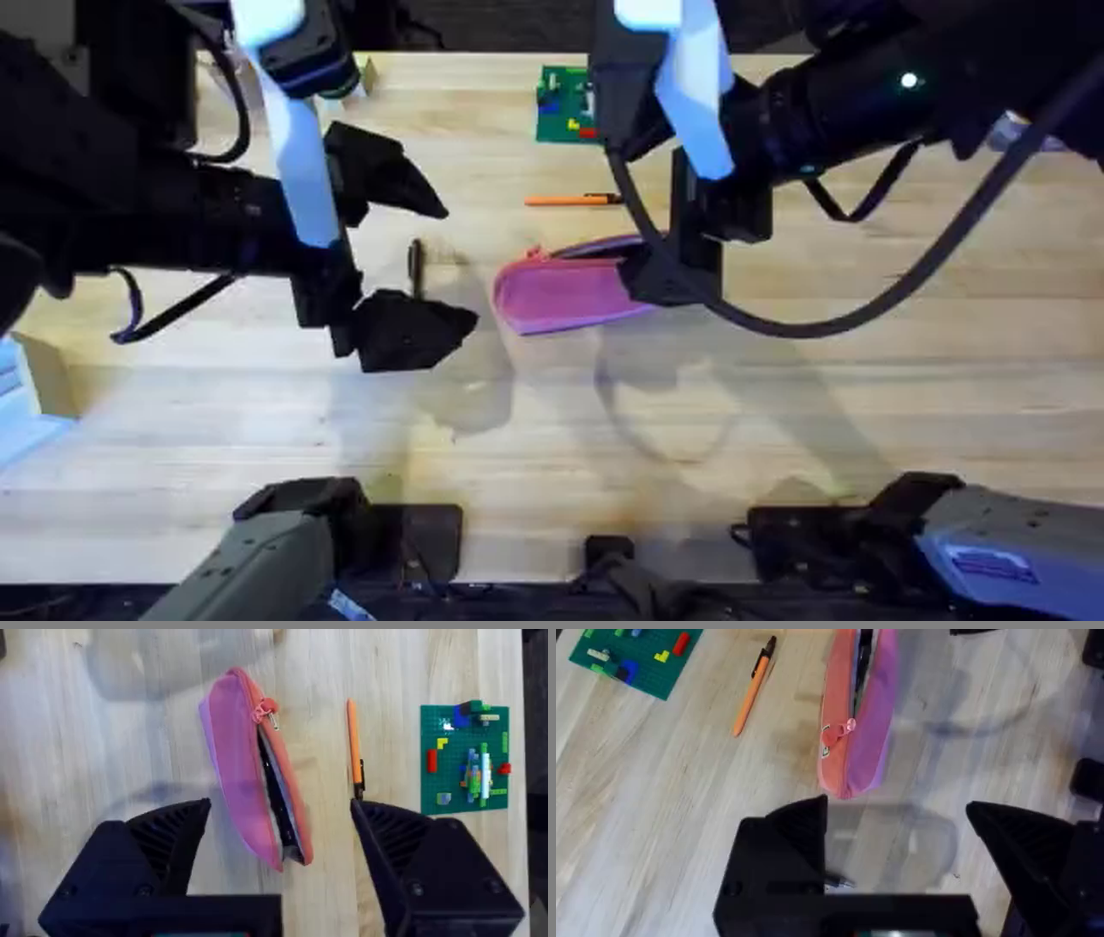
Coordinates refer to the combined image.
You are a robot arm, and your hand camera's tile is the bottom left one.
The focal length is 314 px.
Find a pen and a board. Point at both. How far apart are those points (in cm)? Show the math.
Pen: at (354, 745), depth ≈ 42.2 cm
Board: at (464, 757), depth ≈ 47.0 cm
Gap in the image plane ≈ 17.7 cm
Depth gap = 47.0 − 42.2 = 4.8 cm
Distance = √(gap in the image plane² + depth gap²) = √(17.7² + 4.8²) = 18.3 cm
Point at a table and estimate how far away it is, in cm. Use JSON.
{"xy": [128, 740], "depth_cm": 35.7}
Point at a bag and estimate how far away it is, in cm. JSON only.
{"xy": [248, 792], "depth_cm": 31.8}
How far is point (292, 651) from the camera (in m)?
0.40
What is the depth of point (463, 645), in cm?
46.6
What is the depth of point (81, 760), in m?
0.35
